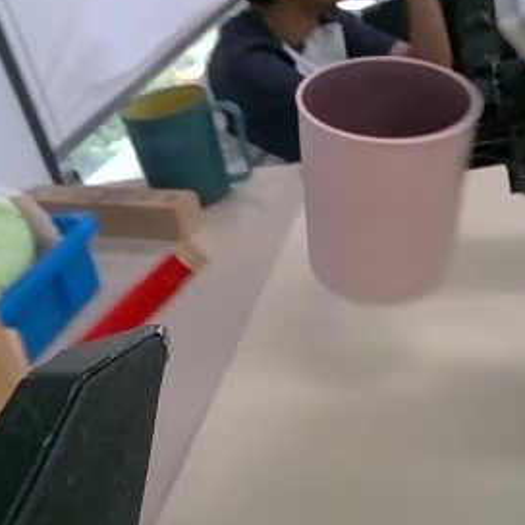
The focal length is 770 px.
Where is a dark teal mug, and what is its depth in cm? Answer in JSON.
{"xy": [170, 122], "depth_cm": 70.0}
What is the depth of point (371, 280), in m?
0.401
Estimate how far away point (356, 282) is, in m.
0.405
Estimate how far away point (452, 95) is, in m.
0.379
